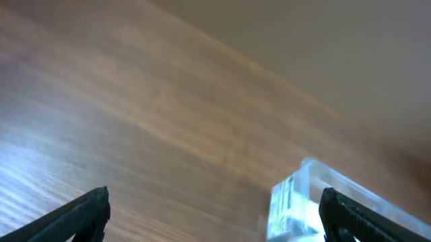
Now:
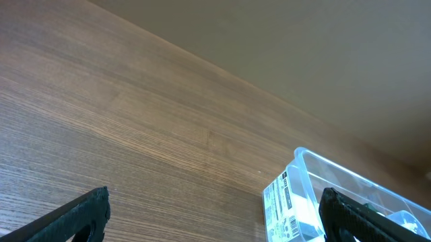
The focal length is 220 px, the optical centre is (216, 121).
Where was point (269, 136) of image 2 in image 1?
[290, 136]
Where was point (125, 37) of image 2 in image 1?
[169, 33]
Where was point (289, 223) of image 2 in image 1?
[285, 220]
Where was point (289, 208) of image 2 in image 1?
[288, 207]
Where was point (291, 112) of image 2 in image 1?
[321, 112]
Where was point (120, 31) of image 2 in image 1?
[165, 27]
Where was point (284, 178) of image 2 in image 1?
[290, 181]
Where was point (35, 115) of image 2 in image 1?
[99, 110]
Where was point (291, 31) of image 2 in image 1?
[330, 33]
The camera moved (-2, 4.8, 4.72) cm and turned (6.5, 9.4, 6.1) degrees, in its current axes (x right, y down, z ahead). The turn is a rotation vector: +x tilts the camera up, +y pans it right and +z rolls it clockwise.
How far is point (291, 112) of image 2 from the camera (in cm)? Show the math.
In image 1: (321, 112)
Lens distortion: small
Without the rotation = (321, 112) rotated by (-6.5, -9.4, -6.1) degrees = (279, 128)
Parallax in y = 128 - 112 = 16 px
Pixels from centre = 128 - 121 = 7 px
Depth = (focal length * move down - pixels from centre * move ahead) / parallax = (220 * 4.8 - 7 * 4.72) / 16 = (1056 - 33.04) / 16 = 1022.96 / 16 = 63.9 cm
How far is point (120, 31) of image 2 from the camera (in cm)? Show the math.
In image 1: (165, 27)
Lens distortion: small
Without the rotation = (165, 27) rotated by (-6.5, -9.4, -6.1) degrees = (119, 59)
Parallax in y = 59 - 31 = 28 px
Pixels from centre = 59 - 121 = -62 px
Depth = (focal length * move down - pixels from centre * move ahead) / parallax = (220 * 4.8 - (-62) * 4.72) / 28 = (1056 - (-292.64)) / 28 = 1348.64 / 28 = 48.2 cm
